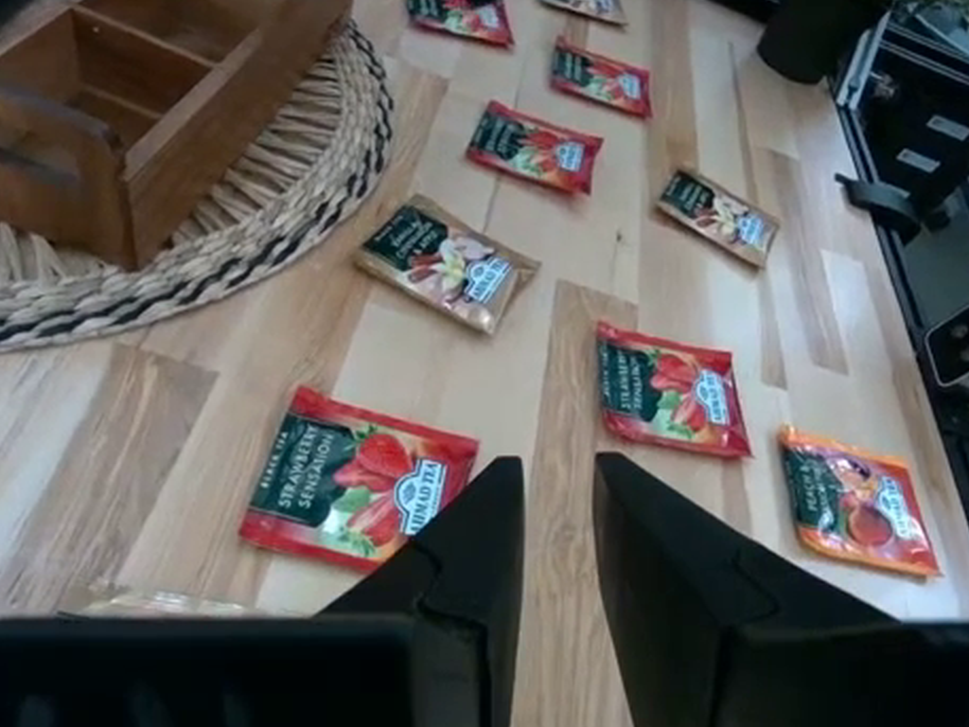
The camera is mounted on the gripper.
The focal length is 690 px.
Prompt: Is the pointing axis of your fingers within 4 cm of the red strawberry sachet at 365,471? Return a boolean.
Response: false

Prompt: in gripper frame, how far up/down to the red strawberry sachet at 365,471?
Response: down: 0.070 m

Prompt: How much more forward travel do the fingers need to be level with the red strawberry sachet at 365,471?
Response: 0.135 m

